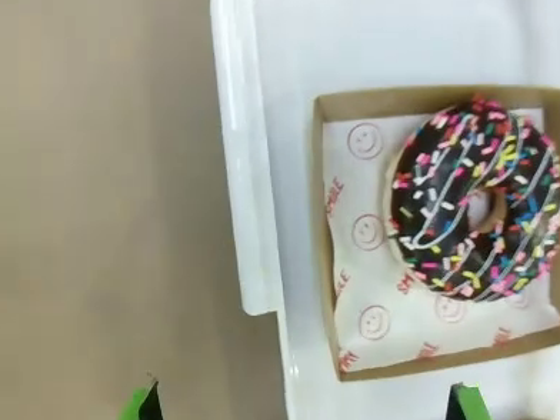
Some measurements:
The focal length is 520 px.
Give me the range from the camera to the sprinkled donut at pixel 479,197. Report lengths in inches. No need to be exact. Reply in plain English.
The depth is 9 inches.

